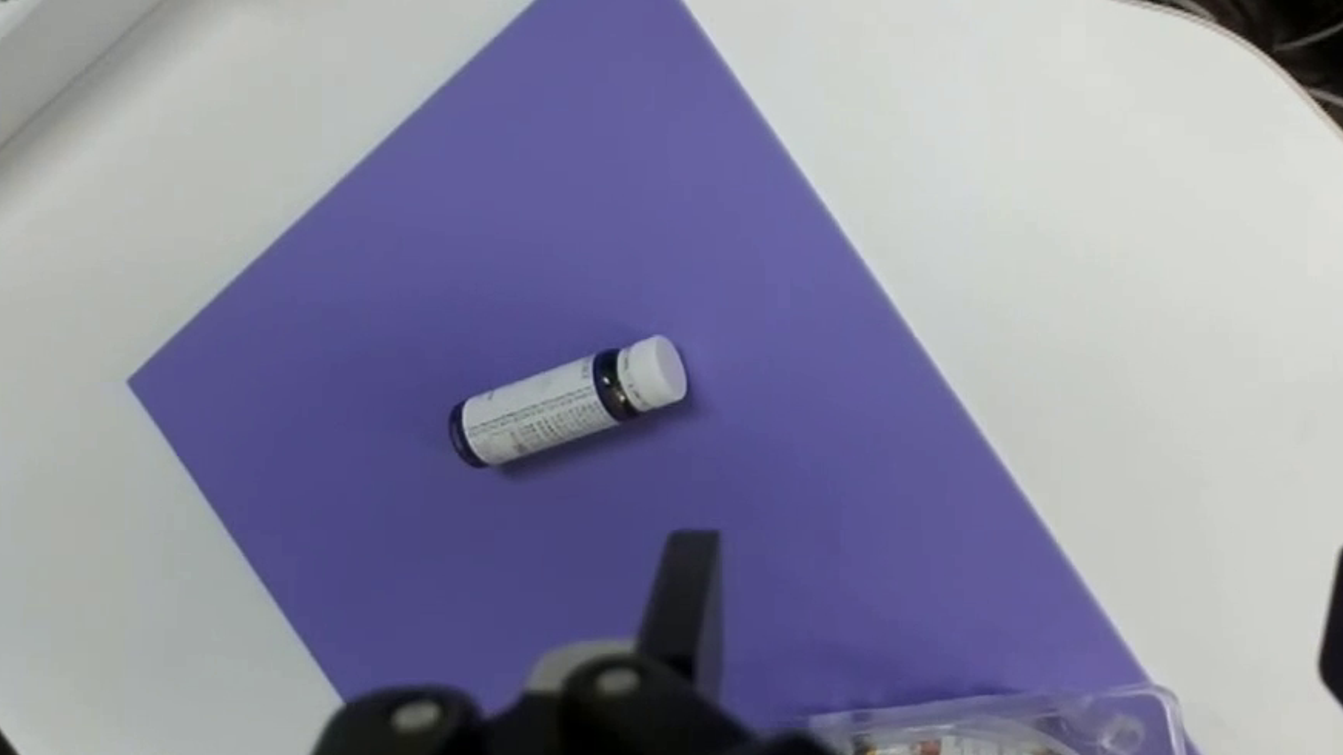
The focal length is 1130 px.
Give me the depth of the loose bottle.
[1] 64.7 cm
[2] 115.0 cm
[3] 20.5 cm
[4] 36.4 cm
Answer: [4] 36.4 cm
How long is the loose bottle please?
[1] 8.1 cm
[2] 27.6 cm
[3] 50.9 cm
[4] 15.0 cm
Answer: [1] 8.1 cm
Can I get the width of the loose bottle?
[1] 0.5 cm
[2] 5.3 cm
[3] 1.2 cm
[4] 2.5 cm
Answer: [4] 2.5 cm
